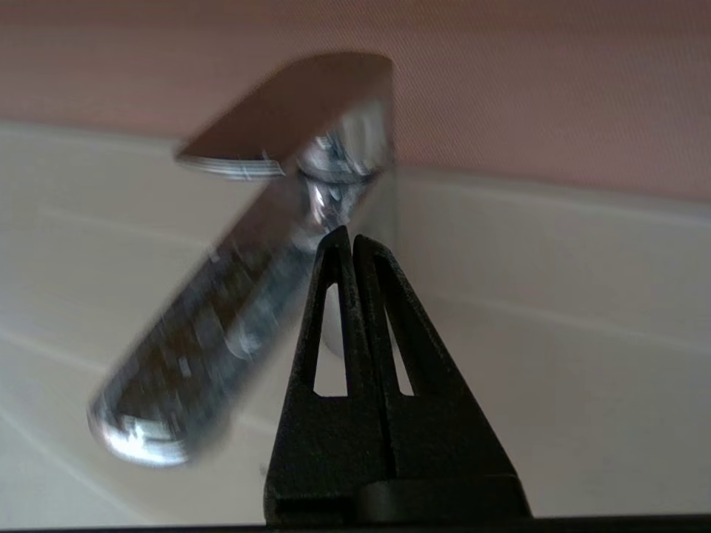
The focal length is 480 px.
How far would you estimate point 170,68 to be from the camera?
0.860ft

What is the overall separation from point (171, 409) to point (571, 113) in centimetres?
20.3

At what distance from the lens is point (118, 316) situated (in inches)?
12.84

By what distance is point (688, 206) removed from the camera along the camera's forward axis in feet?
0.748

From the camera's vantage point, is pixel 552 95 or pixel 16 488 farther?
pixel 16 488

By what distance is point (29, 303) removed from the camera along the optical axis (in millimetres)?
355

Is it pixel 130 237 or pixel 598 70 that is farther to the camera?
pixel 130 237

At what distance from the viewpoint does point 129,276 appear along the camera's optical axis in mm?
349

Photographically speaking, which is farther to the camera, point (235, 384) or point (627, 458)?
point (627, 458)

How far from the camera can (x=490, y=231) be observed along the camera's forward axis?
0.257 m

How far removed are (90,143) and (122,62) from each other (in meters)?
0.072

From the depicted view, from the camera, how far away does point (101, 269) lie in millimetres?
358

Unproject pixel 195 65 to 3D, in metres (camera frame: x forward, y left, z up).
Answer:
(0.257, 0.089, 0.111)

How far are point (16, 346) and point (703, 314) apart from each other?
43.7cm

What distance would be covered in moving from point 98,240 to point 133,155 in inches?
4.16

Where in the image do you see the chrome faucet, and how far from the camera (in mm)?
(260,281), 139 mm

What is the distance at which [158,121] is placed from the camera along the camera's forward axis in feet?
0.954

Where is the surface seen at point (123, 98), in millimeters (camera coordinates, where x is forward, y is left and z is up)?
(286, 145, 105)
